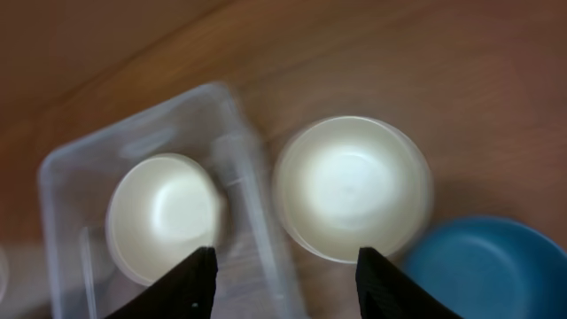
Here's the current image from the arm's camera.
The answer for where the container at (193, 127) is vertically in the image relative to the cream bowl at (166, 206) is up.
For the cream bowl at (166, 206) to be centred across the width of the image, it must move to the right.
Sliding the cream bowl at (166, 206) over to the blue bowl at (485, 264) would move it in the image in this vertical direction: down.
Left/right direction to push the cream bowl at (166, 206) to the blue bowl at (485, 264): right.
